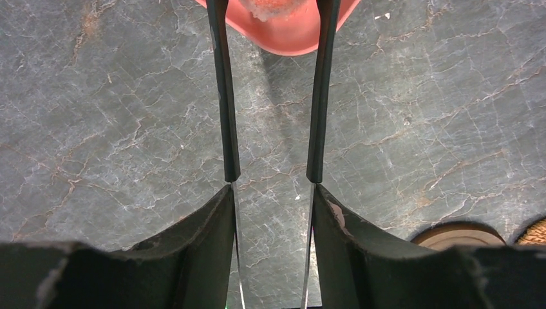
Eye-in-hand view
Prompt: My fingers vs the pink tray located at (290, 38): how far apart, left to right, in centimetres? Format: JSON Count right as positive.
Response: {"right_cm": 1.0}

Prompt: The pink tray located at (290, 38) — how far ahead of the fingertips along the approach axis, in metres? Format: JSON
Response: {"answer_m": 0.086}

